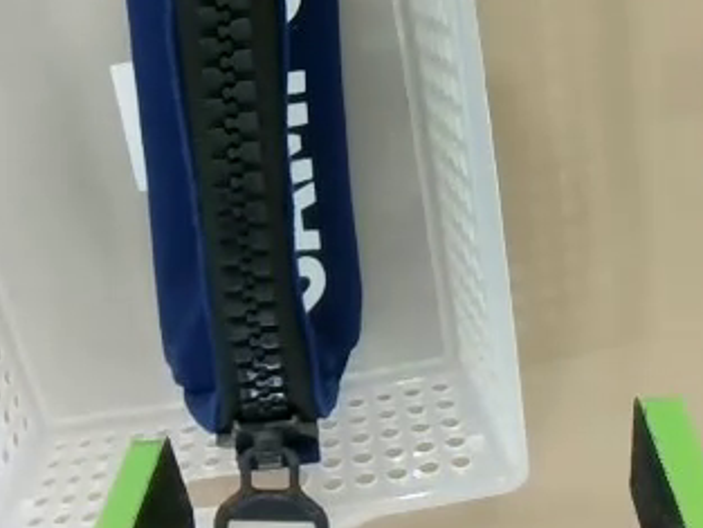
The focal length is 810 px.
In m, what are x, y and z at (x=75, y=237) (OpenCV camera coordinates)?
(-0.111, -0.010, 0.315)

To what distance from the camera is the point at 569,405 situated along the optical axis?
364 millimetres

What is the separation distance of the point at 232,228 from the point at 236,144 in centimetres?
2.3

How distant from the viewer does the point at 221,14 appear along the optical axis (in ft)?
0.646

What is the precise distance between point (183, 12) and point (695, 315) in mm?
266

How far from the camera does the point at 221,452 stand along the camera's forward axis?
32.3cm

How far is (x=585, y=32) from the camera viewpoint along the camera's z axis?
11.75 inches

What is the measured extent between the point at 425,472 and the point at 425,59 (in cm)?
14.9

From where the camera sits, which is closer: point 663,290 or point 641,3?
point 641,3

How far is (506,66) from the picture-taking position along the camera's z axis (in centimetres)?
30.2

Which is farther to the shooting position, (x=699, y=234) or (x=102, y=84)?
(x=699, y=234)

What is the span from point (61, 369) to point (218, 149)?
0.174 metres

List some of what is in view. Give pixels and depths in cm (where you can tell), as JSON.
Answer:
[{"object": "basket", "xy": [459, 221]}, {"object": "pouch", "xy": [232, 86], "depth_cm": 20.3}]

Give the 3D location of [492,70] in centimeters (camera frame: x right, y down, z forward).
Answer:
(5.4, -7.3, 30.3)

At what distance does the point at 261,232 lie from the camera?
0.217 m

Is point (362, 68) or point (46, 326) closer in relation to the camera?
point (362, 68)

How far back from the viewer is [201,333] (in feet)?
0.884

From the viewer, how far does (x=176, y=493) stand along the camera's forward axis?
147mm
